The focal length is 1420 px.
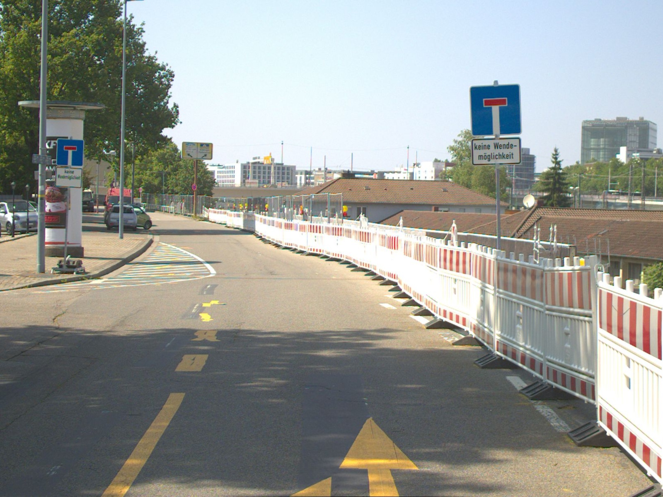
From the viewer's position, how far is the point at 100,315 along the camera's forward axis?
20417mm

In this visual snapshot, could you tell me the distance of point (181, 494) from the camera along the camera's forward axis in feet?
25.5

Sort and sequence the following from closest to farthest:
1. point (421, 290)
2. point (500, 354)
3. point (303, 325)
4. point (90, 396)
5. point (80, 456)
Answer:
point (80, 456) < point (90, 396) < point (500, 354) < point (303, 325) < point (421, 290)

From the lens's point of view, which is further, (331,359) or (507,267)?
(331,359)

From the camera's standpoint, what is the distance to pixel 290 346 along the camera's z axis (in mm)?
15804

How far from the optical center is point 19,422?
34.3ft

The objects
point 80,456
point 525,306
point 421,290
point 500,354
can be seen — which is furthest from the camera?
point 421,290

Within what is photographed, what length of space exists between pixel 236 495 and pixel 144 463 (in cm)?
114

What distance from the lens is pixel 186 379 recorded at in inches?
499

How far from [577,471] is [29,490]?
10.5ft

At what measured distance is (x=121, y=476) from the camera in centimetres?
827

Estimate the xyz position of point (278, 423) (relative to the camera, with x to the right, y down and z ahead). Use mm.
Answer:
(-384, 1253, 10215)

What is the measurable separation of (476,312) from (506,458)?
7481 mm

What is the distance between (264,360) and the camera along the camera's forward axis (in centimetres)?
1434

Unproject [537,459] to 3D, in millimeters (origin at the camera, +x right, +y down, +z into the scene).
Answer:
(1285, 1305, 8846)

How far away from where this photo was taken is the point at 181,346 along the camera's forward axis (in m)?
15.7

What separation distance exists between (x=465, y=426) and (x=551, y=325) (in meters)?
1.81

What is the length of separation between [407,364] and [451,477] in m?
5.83

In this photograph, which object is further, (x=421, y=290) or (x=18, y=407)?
(x=421, y=290)

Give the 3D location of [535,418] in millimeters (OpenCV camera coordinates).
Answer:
(1510, 1246, 10484)

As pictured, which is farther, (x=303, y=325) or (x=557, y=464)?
(x=303, y=325)

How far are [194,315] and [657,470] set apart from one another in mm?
13287

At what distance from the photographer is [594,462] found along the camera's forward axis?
873 centimetres
